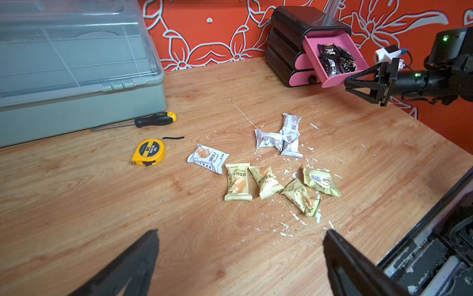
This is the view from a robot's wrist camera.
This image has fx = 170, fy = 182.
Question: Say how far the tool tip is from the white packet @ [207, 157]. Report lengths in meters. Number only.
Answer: 0.280

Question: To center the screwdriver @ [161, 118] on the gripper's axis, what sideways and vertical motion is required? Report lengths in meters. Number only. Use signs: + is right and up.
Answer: [-0.194, -0.050]

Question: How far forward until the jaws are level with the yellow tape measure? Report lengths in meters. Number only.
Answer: 0.248

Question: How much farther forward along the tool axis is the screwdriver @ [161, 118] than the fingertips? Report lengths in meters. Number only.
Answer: 0.338

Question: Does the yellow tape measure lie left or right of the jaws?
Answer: left

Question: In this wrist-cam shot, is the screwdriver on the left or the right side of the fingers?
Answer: left

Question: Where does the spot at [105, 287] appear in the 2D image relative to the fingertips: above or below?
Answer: below

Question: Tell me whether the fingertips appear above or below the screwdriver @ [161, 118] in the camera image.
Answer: below

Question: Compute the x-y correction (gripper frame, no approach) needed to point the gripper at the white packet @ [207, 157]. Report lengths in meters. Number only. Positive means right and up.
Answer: [-0.068, -0.104]

